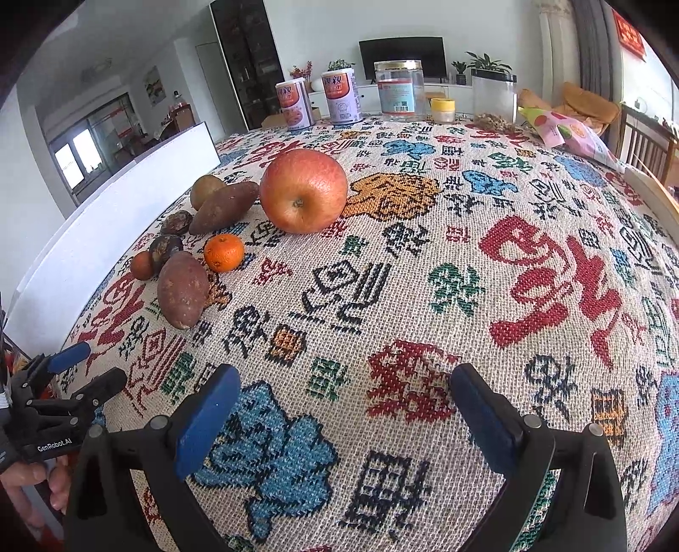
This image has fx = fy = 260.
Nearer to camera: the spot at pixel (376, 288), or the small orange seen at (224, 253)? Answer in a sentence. The spot at pixel (376, 288) sits closer.
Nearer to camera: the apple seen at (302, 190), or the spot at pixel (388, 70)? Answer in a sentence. The apple seen at (302, 190) sits closer.
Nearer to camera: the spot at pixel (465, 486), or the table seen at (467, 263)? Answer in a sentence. The spot at pixel (465, 486) sits closer.
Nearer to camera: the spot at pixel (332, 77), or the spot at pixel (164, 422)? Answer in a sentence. The spot at pixel (164, 422) sits closer.
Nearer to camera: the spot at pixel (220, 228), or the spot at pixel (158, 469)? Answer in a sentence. The spot at pixel (158, 469) sits closer.
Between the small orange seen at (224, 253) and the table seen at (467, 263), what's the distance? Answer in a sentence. The distance is about 6.8 inches.
